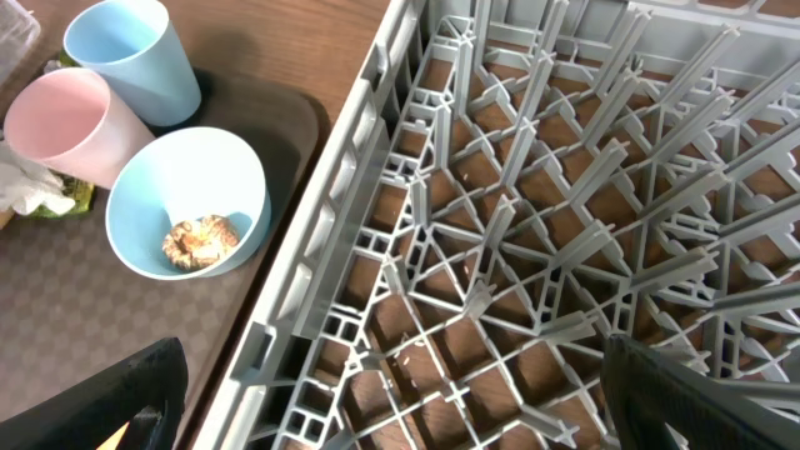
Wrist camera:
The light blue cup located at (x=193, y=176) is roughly 12.7 cm across.
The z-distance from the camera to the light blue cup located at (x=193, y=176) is 33.0 cm.
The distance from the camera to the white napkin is 33.1 cm.
